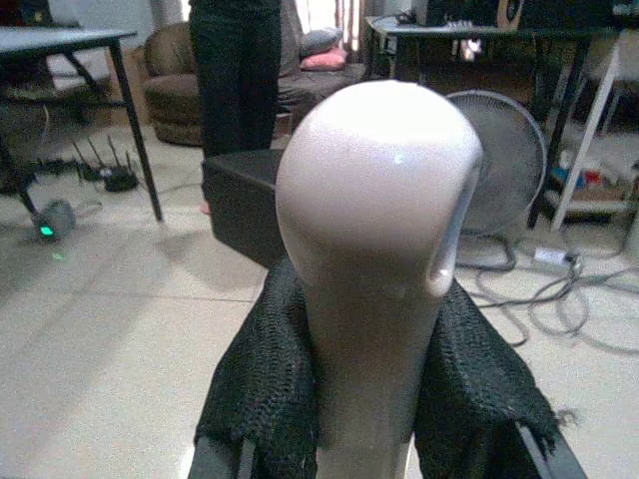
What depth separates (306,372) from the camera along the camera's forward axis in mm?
61

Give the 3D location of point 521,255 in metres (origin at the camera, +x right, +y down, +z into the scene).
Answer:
(0.612, 0.054, 1.237)

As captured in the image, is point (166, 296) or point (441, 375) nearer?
point (441, 375)

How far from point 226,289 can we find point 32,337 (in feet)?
1.51

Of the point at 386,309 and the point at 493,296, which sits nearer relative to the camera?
the point at 386,309

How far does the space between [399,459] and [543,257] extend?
1.25 m

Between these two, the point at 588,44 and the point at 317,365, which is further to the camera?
the point at 588,44

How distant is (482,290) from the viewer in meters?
1.09

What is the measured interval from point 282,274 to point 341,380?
21mm

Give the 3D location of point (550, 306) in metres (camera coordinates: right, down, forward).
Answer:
(0.588, 0.176, 1.037)

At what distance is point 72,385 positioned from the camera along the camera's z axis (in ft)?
2.78

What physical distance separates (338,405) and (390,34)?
1.23 m

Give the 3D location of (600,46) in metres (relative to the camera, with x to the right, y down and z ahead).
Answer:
(0.780, -0.538, 1.129)

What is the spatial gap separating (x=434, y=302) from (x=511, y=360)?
18 millimetres

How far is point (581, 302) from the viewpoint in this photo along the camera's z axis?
3.432ft

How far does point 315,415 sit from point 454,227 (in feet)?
0.12

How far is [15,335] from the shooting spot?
96.5 cm

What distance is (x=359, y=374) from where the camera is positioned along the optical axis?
0.06 meters

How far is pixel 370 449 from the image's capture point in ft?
0.26

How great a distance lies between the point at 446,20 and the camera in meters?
1.27

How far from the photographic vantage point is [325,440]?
79 millimetres
